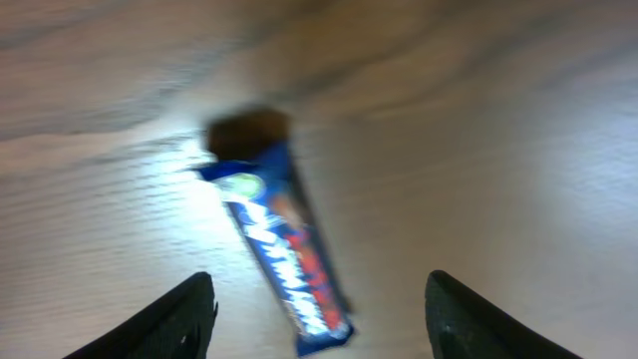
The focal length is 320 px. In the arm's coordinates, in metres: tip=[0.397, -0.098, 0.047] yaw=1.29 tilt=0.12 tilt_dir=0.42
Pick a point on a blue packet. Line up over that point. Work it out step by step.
Blue packet: pixel (257, 182)
Spot straight below the gripper: (306, 190)
Gap right in the image ≈ -0.019 m
Gap up in the image ≈ 0.012 m
Image right, in the arm's axes = (cos(yaw), sin(yaw)) = (cos(1.29), sin(1.29)) = (0.277, 0.961)
Image up, in the arm's axes = (-sin(yaw), cos(yaw)) = (-0.961, 0.277)
Move = gap right * image right + gap up * image up = -0.019 * (0.277, 0.961) + 0.012 * (-0.961, 0.277) = (-0.017, -0.015) m
New position = tip + move = (0.397, -0.098) + (-0.017, -0.015) = (0.380, -0.113) m
Length of the move = sqrt((-0.017)^2 + (-0.015)^2) = 0.023 m
Lined up already (within 0.02 m)? 0.023 >= 0.02, so no
